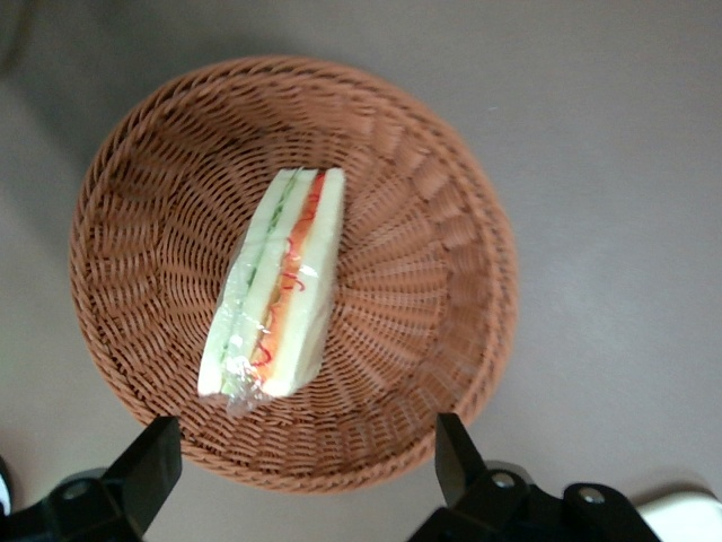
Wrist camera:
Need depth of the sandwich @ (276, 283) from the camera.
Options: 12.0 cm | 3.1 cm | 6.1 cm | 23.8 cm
23.8 cm
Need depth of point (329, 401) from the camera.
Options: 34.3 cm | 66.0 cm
34.3 cm
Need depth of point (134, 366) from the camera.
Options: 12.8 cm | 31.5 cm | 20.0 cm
31.5 cm
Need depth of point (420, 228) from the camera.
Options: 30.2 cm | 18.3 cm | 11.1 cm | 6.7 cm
30.2 cm
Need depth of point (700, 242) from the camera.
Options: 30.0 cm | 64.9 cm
30.0 cm
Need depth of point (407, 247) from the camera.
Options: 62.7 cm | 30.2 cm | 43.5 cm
30.2 cm
